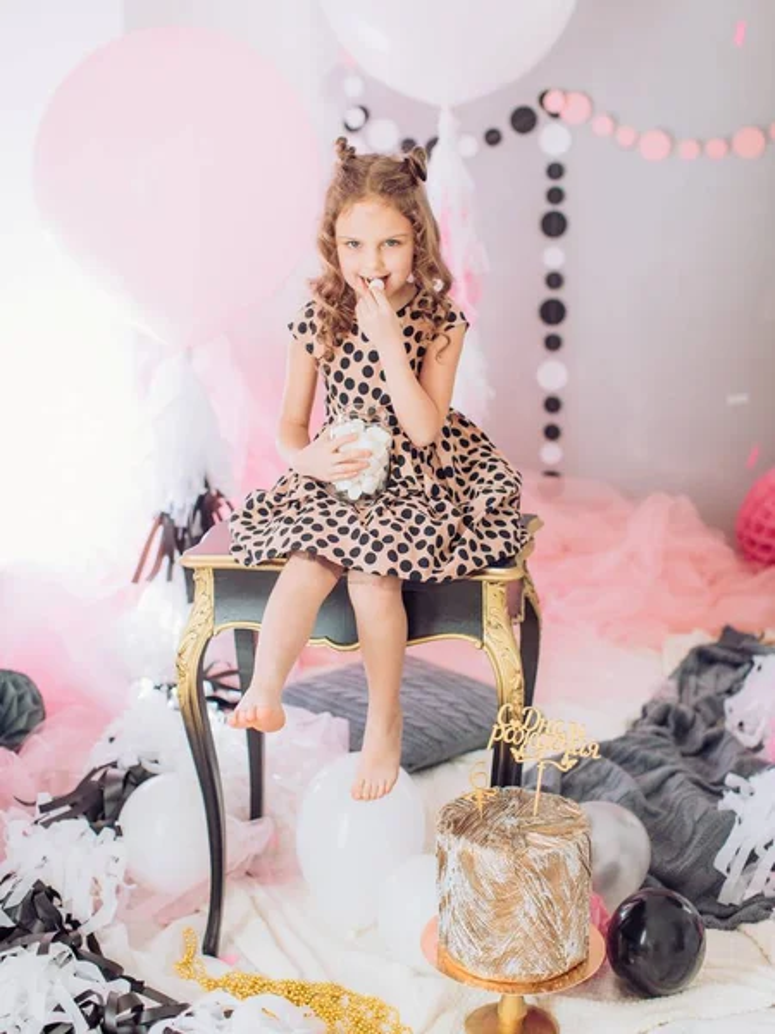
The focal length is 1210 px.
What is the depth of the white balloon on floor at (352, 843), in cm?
191.5
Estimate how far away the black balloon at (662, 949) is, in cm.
174.1
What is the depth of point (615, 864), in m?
1.948
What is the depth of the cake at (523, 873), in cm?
150.8
